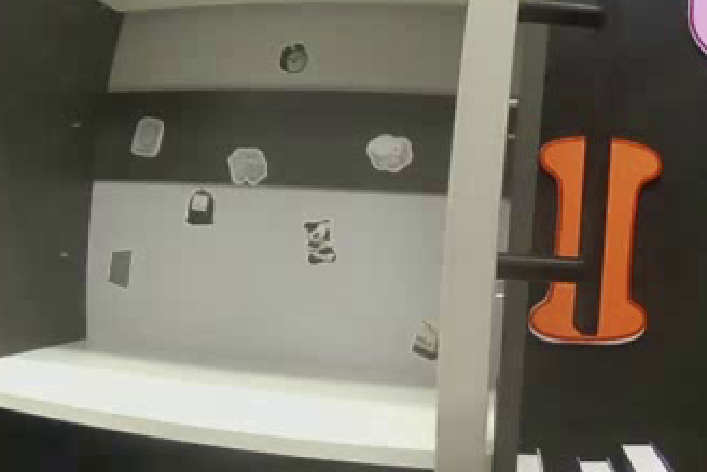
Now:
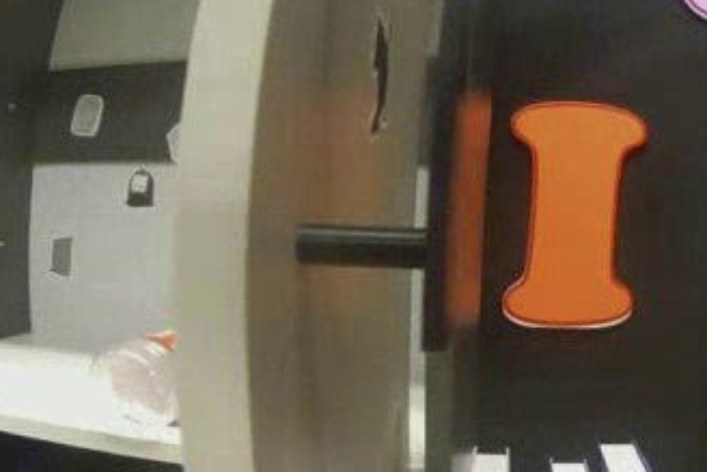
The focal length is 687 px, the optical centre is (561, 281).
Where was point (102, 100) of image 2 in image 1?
[163, 123]
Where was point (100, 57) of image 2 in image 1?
[157, 81]
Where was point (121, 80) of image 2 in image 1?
[180, 105]
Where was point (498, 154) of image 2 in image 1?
[539, 184]
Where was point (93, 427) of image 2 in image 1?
[173, 423]
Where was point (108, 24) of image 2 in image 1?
[165, 51]
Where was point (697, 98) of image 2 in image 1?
out of view
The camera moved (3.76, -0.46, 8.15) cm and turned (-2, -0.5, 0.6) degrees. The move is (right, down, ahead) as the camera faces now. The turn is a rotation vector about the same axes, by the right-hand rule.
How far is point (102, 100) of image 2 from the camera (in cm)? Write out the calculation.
Same point in image 1: (163, 123)
Lens distortion: too large to triangulate
Estimated depth ≈ 59.0 cm
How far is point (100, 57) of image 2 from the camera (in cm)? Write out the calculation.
Same point in image 1: (157, 81)
Lens distortion: too large to triangulate
Estimated depth ≈ 58.5 cm
